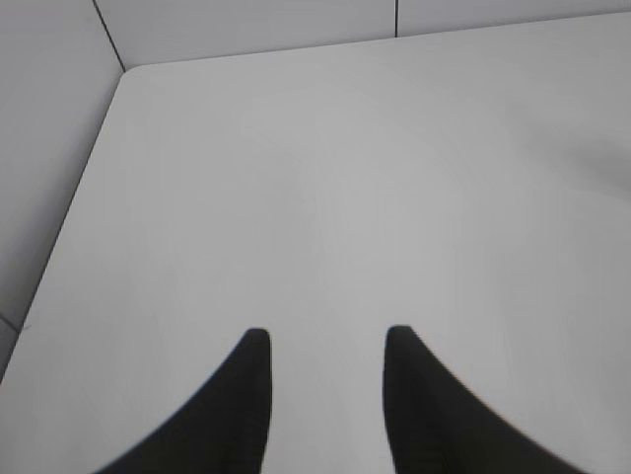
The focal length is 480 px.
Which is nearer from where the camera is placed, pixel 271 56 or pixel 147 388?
pixel 147 388

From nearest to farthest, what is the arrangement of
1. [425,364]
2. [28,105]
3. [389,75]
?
1. [425,364]
2. [28,105]
3. [389,75]

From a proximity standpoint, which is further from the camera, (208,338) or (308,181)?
(308,181)

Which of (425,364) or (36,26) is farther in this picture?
(36,26)

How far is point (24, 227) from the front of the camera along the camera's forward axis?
18.77 inches

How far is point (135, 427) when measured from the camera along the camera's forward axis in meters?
0.361

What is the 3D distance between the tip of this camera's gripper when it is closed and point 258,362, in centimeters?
2.6

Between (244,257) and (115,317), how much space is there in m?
0.122

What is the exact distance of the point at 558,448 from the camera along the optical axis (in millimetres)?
326

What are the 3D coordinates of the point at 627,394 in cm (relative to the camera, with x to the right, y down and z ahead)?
(22.1, 12.3, 34.6)

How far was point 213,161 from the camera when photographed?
550 millimetres

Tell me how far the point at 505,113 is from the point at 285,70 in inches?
11.36

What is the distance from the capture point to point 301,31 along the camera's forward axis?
26.48 inches

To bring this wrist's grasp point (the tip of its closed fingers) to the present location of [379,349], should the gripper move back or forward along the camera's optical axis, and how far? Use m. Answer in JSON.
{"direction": "forward", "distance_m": 0.264}

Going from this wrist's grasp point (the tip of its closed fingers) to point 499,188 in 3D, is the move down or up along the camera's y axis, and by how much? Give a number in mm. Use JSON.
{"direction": "up", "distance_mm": 68}

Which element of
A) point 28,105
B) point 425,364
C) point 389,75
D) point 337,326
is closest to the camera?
point 425,364

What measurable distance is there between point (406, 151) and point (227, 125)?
0.219 metres

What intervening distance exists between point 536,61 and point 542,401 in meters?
0.446

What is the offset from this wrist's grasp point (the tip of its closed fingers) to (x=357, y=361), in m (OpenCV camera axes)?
(0.030, 0.074, 0.258)

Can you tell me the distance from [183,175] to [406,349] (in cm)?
47.2

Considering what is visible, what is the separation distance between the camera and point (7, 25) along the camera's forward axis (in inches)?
18.44

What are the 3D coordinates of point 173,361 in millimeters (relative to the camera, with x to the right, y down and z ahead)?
(-115, 113, 392)

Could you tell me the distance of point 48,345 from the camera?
41.3cm

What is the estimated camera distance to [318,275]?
43.6cm

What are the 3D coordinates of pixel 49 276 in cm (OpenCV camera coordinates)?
(-25.1, 5.2, 46.3)

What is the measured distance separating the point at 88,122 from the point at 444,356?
0.496 metres

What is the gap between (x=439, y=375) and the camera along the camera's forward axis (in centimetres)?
9.3
